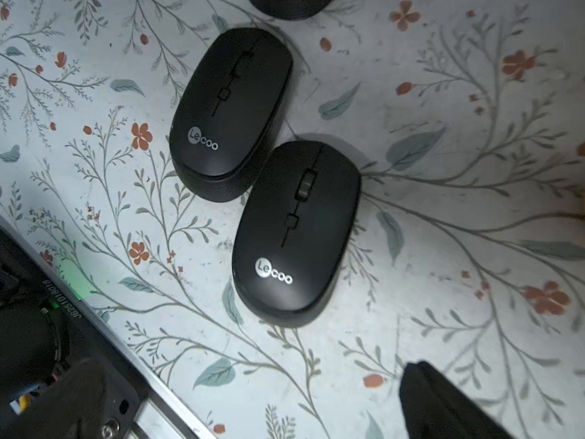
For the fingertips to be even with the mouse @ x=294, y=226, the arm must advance 8 cm.
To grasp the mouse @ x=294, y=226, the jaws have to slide right.
